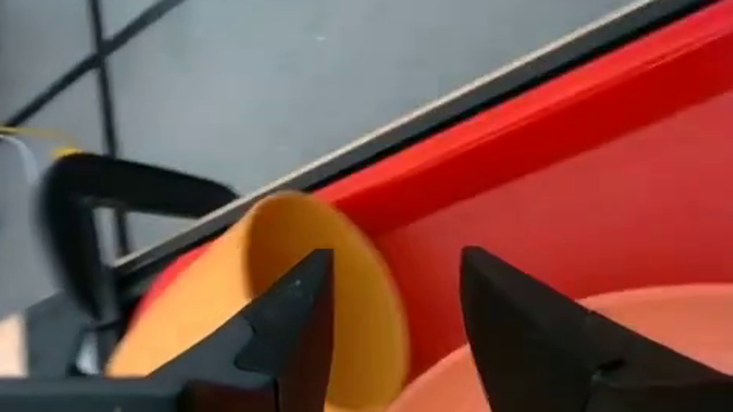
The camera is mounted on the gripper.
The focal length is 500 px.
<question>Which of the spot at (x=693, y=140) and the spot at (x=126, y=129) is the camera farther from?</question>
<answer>Looks like the spot at (x=126, y=129).</answer>
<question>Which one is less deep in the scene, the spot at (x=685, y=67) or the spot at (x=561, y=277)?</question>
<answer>Pretty sure it's the spot at (x=685, y=67).</answer>
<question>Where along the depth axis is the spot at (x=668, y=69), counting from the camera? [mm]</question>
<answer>Depth: 146 mm.</answer>
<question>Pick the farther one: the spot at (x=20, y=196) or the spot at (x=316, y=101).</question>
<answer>Farther: the spot at (x=20, y=196)</answer>
